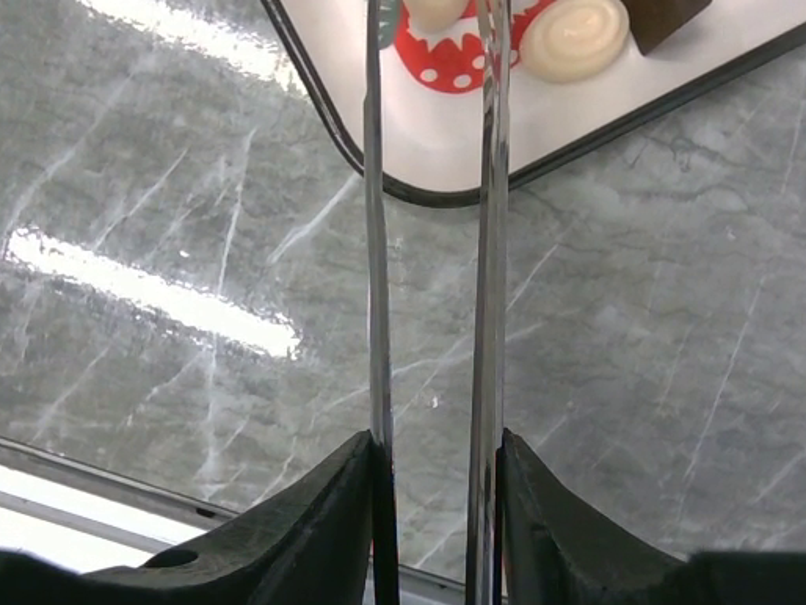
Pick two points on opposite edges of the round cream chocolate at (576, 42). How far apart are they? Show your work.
True span ≈ 3.9 cm
Opposite edges: (516, 42), (626, 42)
Span in pixels = 626 - 516 = 110 px
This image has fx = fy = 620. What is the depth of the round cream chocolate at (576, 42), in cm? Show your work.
Depth = focal length * true span / span in pixels = 620 * 3.9 / 110 = 22.0 cm
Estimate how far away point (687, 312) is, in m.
0.25
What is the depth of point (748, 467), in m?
0.27
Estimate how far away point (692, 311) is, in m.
0.25
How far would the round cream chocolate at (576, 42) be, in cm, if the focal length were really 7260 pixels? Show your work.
Depth = focal length * true span / span in pixels = 7260 * 3.9 / 110 = 257.4 cm
